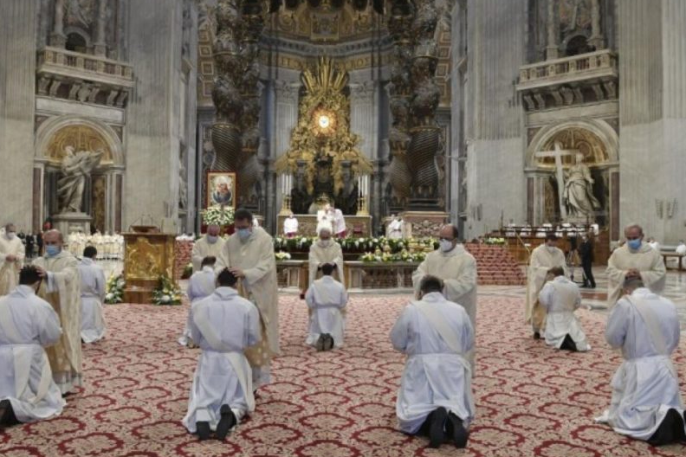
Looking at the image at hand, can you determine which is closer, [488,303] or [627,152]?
[488,303]

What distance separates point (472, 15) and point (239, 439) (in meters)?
23.5

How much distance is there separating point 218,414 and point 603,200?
21.1 m

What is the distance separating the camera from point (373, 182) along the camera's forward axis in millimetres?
33717

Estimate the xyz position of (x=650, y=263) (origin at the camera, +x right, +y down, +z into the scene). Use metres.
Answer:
(3.04, 0.35, 6.55)

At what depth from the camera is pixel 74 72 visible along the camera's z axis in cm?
2164

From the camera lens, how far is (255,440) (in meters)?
4.11

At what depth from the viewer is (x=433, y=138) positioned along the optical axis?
42.0 ft

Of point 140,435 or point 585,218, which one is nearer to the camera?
point 140,435

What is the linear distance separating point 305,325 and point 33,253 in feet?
43.3

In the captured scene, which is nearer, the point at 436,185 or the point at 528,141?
the point at 436,185

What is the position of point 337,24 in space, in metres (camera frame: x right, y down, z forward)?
(-0.33, -11.52, 36.73)

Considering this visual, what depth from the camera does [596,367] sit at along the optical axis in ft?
21.3

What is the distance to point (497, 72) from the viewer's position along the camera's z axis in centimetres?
2422

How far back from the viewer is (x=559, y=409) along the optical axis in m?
4.90

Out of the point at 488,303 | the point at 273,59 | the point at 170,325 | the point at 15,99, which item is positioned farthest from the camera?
the point at 273,59

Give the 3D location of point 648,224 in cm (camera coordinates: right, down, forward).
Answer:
(936, -12, 2032)

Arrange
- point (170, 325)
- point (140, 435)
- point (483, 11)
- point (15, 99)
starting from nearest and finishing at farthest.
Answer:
point (140, 435) < point (170, 325) < point (15, 99) < point (483, 11)

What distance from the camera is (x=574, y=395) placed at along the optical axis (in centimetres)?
533

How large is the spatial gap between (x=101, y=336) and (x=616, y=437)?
570 cm

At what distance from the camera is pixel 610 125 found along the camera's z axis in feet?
72.4

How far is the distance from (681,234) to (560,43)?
8.53 m

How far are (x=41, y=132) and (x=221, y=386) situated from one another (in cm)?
1980
